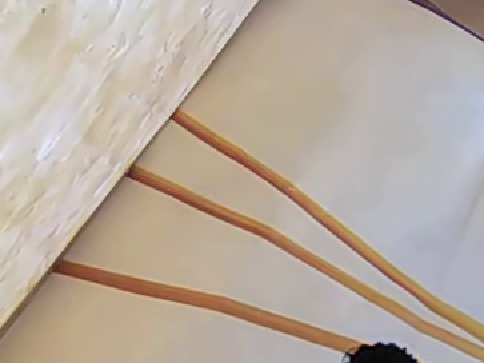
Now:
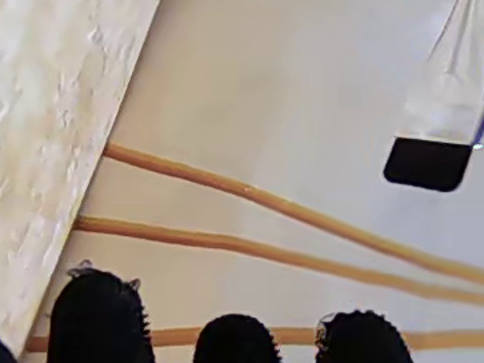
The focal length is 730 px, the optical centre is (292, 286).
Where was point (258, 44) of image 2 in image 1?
[335, 64]
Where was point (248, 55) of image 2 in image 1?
[324, 71]
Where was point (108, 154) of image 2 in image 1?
[176, 118]
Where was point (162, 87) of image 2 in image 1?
[239, 75]
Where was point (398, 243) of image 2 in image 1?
[410, 275]
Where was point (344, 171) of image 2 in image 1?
[382, 198]
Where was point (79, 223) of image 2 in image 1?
[132, 171]
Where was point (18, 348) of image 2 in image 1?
[48, 263]
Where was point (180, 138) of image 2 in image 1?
[244, 124]
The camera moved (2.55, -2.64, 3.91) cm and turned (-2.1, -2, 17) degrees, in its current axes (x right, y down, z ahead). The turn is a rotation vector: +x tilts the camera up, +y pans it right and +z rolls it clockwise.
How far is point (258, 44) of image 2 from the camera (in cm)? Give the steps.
Same point in image 1: (335, 64)
Lens distortion: small
Corrected for the turn = (335, 64) rotated by (2.1, 2, -17) degrees = (289, 28)
Disparity in x = 289 − 258 = 31 px
Pixels from centre = 289 − 292 = -3 px
Depth = (focal length × move right − pixels from centre × move ahead) / disparity = (730 × 2.55 − (-3) × 3.91) / 31 = (1861.5 − (-11.73)) / 31 = 1873.23 / 31 = 60.4 cm
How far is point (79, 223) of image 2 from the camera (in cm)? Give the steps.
Same point in image 1: (132, 171)
Lens distortion: small
Corrected for the turn = (132, 171) rotated by (2.1, 2, -17) degrees = (127, 193)
Disparity in x = 127 − 79 = 48 px
Pixels from centre = 127 − 292 = -165 px
Depth = (focal length × move right − pixels from centre × move ahead) / disparity = (730 × 2.55 − (-165) × 3.91) / 48 = (1861.5 − (-645.15)) / 48 = 2506.65 / 48 = 52.2 cm
